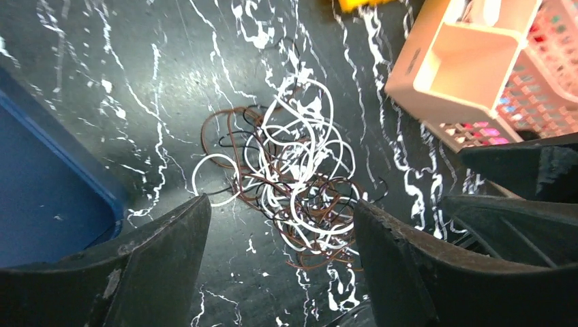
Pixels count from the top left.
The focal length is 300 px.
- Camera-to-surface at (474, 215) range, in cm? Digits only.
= 19.5
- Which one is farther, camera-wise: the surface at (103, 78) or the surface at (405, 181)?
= surface at (405, 181)
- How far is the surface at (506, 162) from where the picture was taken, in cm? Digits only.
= 22.9
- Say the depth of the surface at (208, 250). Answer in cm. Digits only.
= 26.9
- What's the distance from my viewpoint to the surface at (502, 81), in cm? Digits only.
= 28.3
